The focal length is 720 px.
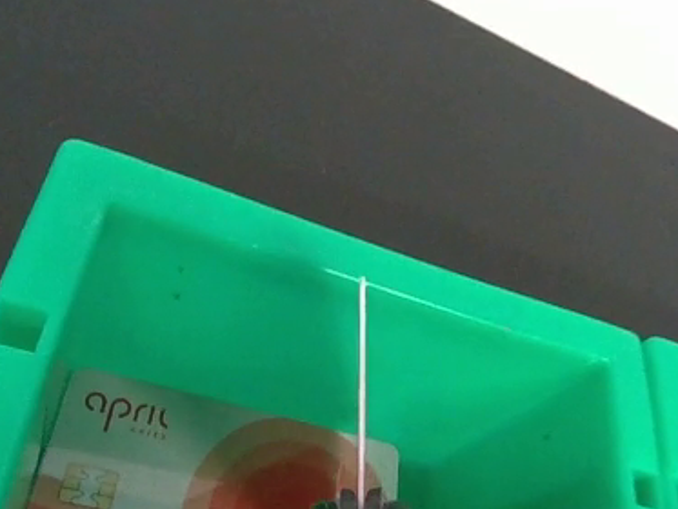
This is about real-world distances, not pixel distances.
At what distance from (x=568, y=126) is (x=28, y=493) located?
0.886ft

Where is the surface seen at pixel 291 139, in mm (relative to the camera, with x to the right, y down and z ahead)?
(-16, -40, 251)

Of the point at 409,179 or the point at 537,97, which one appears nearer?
the point at 409,179

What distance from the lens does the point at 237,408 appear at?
6.96 inches

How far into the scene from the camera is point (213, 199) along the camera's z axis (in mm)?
125

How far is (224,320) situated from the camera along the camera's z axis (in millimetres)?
143

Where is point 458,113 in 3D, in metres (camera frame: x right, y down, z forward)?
(0.050, -0.058, 0.297)

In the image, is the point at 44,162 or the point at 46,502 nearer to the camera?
the point at 46,502

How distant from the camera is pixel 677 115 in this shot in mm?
361

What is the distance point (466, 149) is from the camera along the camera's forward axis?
286mm

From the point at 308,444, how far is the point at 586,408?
0.231ft

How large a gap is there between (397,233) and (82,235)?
0.486ft

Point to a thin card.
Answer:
(364,379)

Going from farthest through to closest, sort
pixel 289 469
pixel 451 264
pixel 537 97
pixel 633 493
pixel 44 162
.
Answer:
1. pixel 537 97
2. pixel 451 264
3. pixel 44 162
4. pixel 289 469
5. pixel 633 493

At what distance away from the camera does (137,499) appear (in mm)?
157

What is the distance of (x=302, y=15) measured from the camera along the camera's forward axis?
28.9 centimetres

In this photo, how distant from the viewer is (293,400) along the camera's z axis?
172 mm

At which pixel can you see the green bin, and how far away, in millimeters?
[500, 399], 158 millimeters

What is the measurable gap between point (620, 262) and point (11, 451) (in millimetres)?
253
